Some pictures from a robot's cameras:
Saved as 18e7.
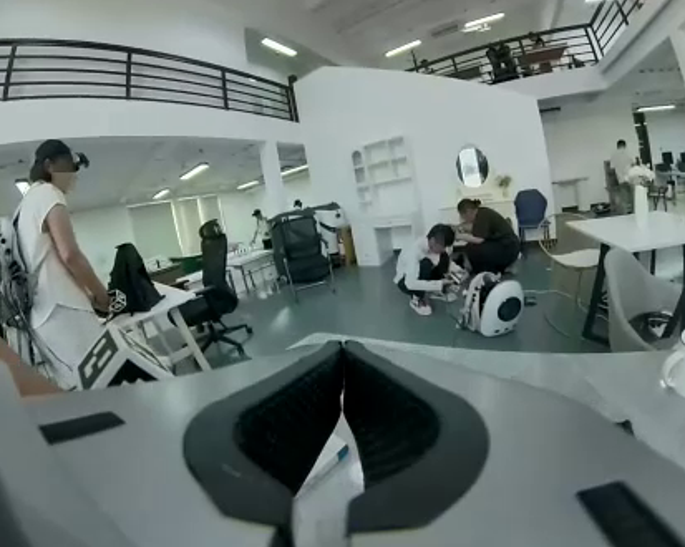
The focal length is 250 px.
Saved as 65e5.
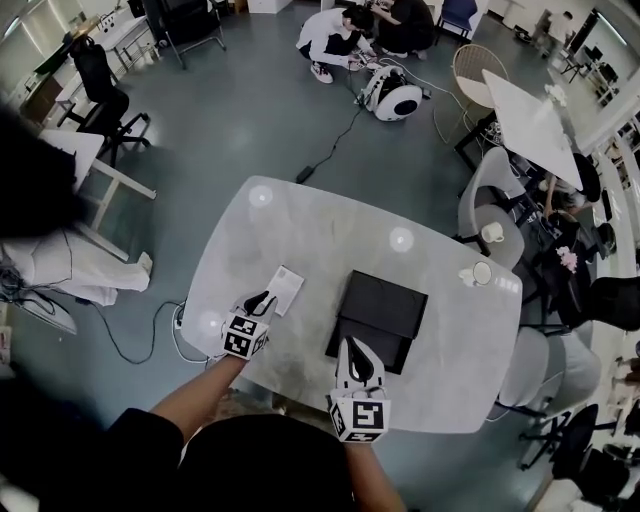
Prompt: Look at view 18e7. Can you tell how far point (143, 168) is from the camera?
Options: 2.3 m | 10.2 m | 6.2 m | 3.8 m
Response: 3.8 m

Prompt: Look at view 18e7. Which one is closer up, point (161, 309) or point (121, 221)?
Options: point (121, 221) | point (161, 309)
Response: point (161, 309)

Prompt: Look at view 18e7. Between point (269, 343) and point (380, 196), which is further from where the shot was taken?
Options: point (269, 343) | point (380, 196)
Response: point (380, 196)

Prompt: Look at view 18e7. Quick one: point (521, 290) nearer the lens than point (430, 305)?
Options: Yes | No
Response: Yes

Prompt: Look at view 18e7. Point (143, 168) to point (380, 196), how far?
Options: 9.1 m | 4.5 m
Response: 4.5 m

